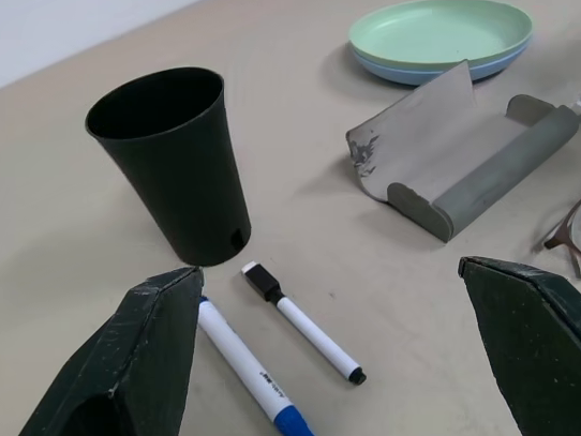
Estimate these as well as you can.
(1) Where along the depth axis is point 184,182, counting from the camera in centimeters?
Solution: 23.0
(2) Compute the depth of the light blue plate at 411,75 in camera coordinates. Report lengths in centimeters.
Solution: 40.8
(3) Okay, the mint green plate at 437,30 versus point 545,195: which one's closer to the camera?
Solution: point 545,195
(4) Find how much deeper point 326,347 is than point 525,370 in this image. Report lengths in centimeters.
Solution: 14.6
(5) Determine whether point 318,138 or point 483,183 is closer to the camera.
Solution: point 483,183
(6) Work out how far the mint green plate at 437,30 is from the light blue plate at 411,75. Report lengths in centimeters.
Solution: 12.8
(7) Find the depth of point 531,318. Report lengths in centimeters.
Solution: 7.6
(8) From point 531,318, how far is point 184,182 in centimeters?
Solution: 18.8
